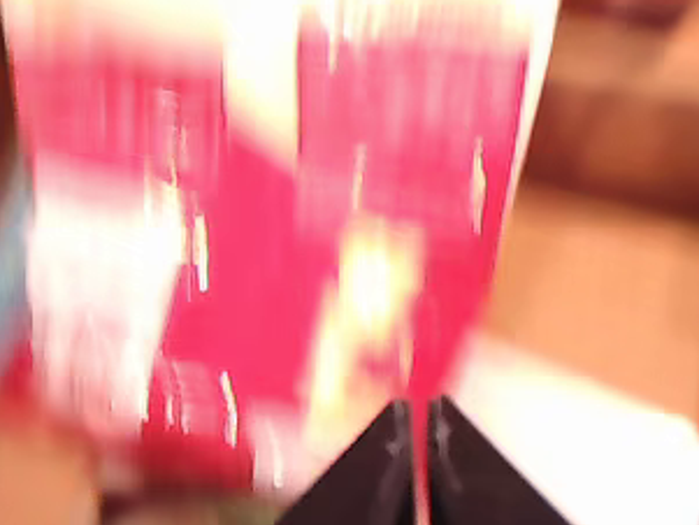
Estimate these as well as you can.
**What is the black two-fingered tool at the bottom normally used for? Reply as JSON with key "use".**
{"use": "gripping and picking up objects"}

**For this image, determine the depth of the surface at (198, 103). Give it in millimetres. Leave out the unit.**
233

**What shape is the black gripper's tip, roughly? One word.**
Triangular

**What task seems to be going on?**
Handling a shiny pink-and-white package

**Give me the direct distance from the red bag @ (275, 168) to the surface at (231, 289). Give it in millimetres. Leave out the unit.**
28

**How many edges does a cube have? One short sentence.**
A cube has 12 edges.

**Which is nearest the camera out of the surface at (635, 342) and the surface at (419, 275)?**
surface at (419, 275)

